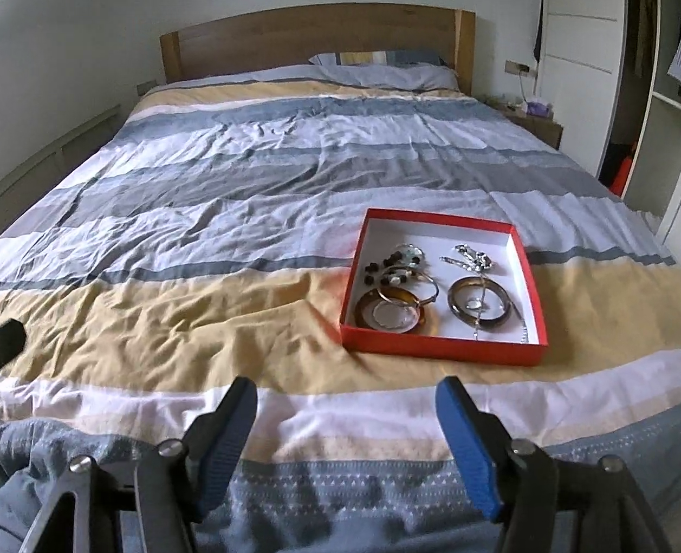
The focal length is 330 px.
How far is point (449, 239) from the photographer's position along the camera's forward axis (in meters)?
0.44

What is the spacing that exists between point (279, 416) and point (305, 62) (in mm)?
1893

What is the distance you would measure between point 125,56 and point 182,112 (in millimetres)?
1036

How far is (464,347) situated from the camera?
0.931ft

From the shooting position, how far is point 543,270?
38.5 centimetres

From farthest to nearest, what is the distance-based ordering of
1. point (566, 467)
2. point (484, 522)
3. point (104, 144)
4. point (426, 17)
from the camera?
point (104, 144)
point (426, 17)
point (484, 522)
point (566, 467)

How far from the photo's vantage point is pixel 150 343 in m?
0.31

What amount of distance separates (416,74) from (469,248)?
1.39 metres

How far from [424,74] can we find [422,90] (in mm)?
100

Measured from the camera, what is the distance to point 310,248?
17.32 inches

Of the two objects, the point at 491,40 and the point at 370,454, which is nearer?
the point at 370,454

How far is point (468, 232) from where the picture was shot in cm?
43.0

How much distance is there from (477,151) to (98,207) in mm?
891

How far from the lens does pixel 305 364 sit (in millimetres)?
301

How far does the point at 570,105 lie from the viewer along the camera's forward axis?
1.35 meters

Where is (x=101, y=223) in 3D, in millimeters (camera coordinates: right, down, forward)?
(-481, -113, 539)

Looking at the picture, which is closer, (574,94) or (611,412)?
(611,412)

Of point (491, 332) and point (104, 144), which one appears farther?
point (104, 144)

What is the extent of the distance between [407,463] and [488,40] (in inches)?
86.95

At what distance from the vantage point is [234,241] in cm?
45.7

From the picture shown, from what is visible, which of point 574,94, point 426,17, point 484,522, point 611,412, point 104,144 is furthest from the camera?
point 104,144

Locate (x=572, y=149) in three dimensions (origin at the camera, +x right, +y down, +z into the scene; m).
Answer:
(1.277, -0.723, 1.416)

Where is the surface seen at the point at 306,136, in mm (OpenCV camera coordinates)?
(-91, -370, 825)
